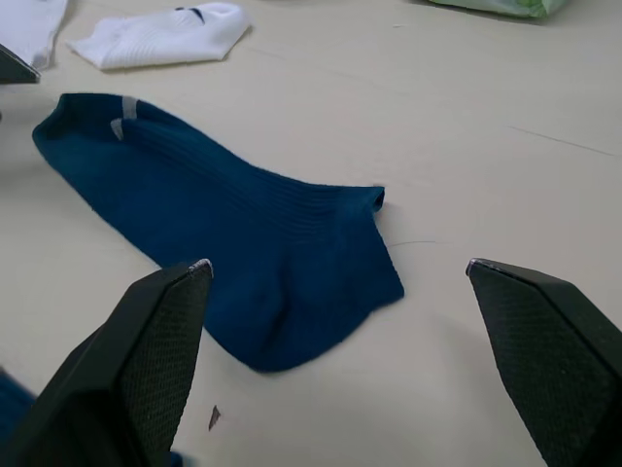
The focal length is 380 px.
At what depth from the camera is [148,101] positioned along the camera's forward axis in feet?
0.843

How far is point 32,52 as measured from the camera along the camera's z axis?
31.3cm

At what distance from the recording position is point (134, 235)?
0.176 m

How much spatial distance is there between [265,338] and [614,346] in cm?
10.1

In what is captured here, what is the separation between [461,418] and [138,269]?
133 mm

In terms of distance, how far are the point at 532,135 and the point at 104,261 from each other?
0.233 meters

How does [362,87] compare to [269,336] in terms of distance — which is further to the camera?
[362,87]

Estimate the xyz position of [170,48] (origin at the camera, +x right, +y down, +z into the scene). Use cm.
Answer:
(-11.0, -14.5, 29.6)

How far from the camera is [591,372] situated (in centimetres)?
6.0

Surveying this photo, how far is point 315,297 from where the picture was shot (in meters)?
0.146

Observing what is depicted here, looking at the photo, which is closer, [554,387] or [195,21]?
[554,387]

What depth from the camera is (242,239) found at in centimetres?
16.8

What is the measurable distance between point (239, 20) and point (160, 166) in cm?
19.2

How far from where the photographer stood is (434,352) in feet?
0.415

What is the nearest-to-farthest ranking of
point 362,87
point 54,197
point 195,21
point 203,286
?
point 203,286, point 54,197, point 362,87, point 195,21

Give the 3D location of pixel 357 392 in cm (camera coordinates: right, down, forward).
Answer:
(1.5, 5.1, 12.2)

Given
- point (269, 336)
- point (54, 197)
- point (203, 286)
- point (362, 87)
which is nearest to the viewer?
point (203, 286)

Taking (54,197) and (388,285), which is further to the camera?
(54,197)

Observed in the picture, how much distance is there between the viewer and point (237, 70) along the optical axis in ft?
0.926

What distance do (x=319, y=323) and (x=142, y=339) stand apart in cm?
8.5

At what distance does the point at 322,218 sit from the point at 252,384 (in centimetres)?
7.7

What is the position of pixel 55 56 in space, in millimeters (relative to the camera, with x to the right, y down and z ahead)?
(-212, -147, 313)

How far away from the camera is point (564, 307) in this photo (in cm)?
6.9
